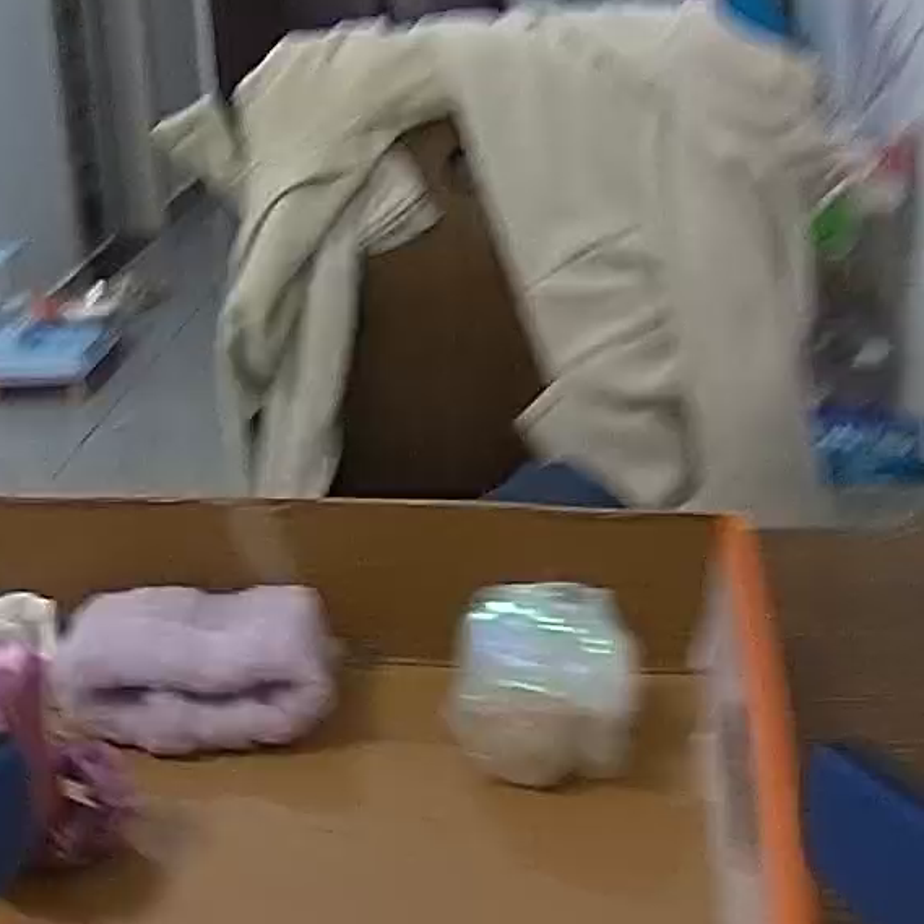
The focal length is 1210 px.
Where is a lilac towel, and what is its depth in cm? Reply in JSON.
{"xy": [172, 669], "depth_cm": 41.2}
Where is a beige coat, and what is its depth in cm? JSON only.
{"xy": [650, 156], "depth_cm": 95.9}
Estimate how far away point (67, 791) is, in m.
0.35
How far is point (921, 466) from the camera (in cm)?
160.0
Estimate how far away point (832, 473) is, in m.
1.63
